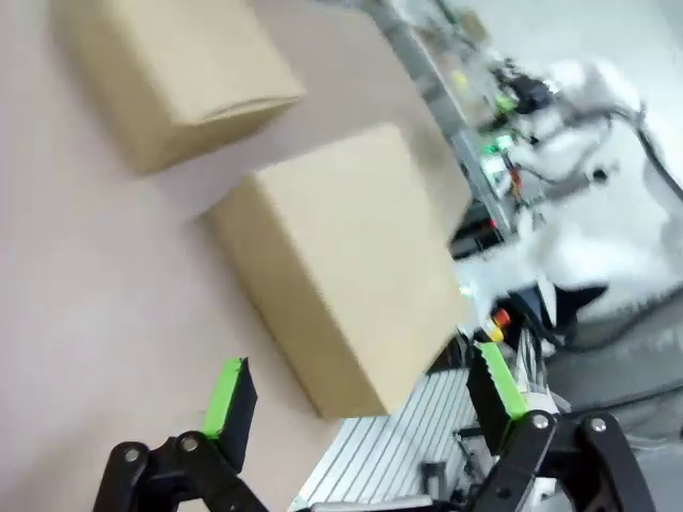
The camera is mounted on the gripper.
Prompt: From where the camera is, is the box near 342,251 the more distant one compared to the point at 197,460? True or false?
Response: True.

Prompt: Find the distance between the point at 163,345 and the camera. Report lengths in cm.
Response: 28.2 centimetres.

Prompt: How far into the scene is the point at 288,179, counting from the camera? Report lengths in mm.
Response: 323 millimetres.

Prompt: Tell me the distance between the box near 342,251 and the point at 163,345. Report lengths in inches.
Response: 6.8 inches.

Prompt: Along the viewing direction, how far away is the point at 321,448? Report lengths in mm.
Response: 373 millimetres.

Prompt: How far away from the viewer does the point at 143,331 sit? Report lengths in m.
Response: 0.272 metres.

